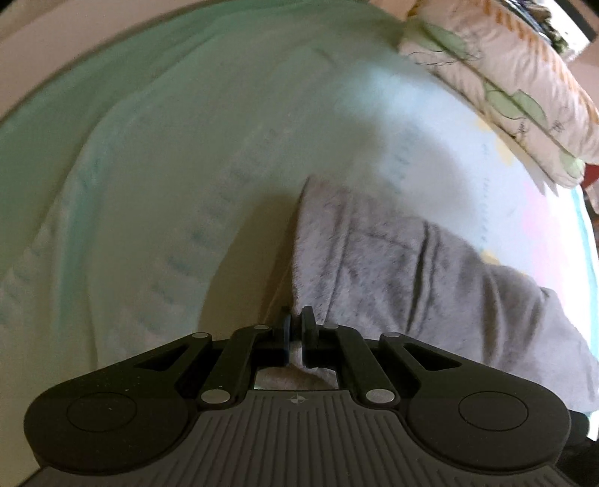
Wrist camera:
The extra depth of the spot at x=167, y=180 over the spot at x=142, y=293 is 0.04 metres.
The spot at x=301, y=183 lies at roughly 0.26 metres from the camera.
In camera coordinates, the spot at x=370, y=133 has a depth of 0.32 metres.
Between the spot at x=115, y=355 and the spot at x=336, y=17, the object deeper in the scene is the spot at x=336, y=17.
